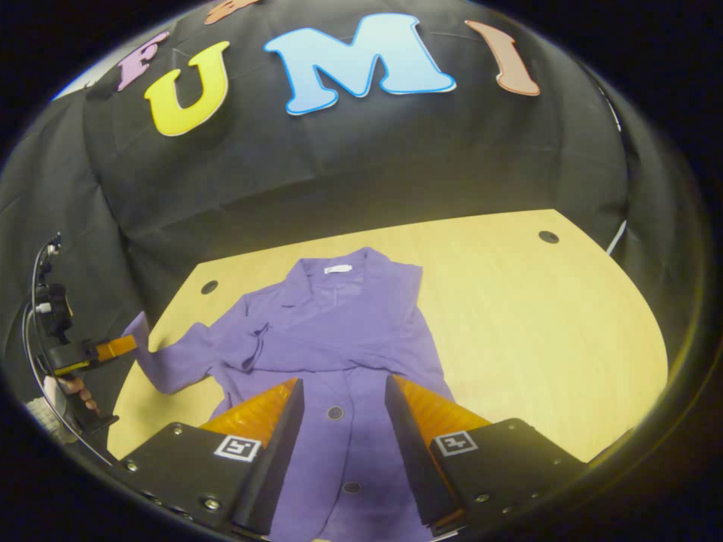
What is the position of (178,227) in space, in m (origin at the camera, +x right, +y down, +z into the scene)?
(-0.571, -0.162, 0.593)

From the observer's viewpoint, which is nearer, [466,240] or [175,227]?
[466,240]

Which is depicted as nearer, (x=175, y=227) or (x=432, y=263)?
(x=432, y=263)

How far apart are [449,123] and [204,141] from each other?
58.2 cm

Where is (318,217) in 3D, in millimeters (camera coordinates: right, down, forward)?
(-108, -156, 595)

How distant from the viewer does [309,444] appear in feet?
0.671

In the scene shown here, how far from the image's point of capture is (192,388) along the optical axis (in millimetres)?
312

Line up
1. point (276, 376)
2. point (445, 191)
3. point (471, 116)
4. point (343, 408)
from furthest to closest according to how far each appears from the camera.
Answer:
1. point (445, 191)
2. point (471, 116)
3. point (276, 376)
4. point (343, 408)

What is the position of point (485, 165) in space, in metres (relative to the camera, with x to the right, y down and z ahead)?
(0.306, -0.289, 0.485)

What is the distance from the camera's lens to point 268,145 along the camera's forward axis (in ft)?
1.506

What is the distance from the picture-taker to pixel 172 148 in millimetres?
422

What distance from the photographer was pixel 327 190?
54.3 centimetres

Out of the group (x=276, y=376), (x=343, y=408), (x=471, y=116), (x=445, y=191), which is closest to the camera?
(x=343, y=408)

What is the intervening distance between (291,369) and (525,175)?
724mm

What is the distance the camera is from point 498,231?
51.1 cm

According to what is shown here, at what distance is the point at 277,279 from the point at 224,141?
41.6cm

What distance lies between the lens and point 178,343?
0.392m

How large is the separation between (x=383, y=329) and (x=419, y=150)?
1.409 feet

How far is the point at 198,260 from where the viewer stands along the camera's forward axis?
682mm

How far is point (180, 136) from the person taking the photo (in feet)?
1.326

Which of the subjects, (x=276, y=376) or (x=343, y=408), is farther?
(x=276, y=376)

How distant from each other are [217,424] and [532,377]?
1.116 feet

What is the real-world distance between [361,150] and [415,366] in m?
0.480
